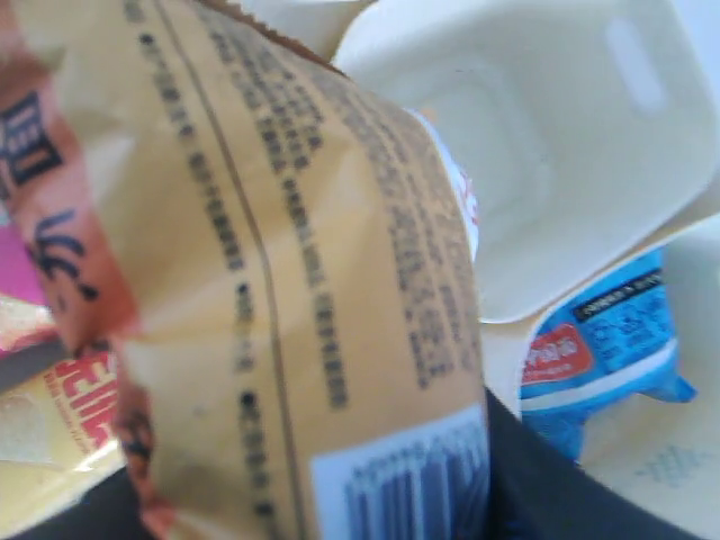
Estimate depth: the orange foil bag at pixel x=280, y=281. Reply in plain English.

By my estimate, the orange foil bag at pixel x=280, y=281 is 5.6 centimetres from the camera.

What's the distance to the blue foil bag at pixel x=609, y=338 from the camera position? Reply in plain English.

From where the picture was taken, the blue foil bag at pixel x=609, y=338 is about 37.9 centimetres away.

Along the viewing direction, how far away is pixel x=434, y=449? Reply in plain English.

The distance between the lens and pixel x=434, y=449 is 6.3 centimetres.

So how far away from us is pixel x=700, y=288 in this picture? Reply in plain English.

From where the picture was taken, pixel x=700, y=288 is about 42.3 centimetres away.

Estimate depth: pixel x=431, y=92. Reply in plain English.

The range from the camera to pixel x=431, y=92 is 43.5 centimetres.

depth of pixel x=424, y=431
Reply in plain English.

Looking through the camera, pixel x=424, y=431 is about 6.2 centimetres away.

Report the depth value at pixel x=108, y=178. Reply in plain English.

The photo places pixel x=108, y=178 at a depth of 5.5 centimetres.

